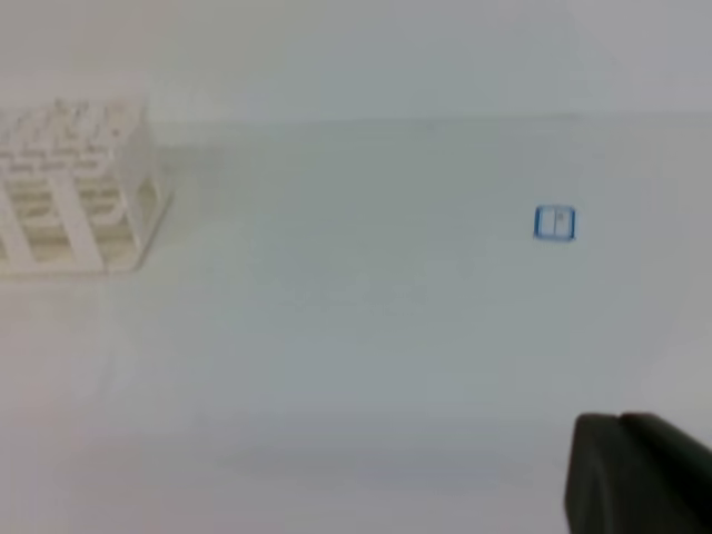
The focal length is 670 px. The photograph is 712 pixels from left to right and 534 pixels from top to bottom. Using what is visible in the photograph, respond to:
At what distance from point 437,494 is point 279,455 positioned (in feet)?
0.272

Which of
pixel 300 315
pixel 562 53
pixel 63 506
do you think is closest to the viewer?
pixel 63 506

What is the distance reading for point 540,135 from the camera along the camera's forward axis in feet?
2.021

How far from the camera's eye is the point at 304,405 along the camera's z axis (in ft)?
1.242

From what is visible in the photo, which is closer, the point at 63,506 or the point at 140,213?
the point at 63,506

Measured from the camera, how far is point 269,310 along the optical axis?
1.450 feet

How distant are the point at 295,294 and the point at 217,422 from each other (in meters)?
0.114

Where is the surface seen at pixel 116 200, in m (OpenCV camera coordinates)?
(-0.156, -0.059, 0.466)

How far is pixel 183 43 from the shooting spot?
23.87 inches

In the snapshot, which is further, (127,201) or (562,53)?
(562,53)

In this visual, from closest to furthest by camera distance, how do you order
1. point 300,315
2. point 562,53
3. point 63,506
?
point 63,506 → point 300,315 → point 562,53

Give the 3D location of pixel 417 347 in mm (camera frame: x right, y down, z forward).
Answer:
(45, 37, 412)

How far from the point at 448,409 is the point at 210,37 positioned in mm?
408

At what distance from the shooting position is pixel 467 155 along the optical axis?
593mm

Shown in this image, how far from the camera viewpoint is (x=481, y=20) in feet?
1.937

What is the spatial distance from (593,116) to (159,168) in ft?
1.306

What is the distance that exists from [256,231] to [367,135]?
0.177 meters

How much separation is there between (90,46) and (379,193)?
0.295m

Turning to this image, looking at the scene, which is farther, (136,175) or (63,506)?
(136,175)

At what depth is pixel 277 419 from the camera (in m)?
0.371

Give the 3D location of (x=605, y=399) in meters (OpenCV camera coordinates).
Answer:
(0.145, 0.063, 0.377)

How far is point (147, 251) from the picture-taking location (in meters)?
0.495

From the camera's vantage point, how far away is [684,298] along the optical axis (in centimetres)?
44.0
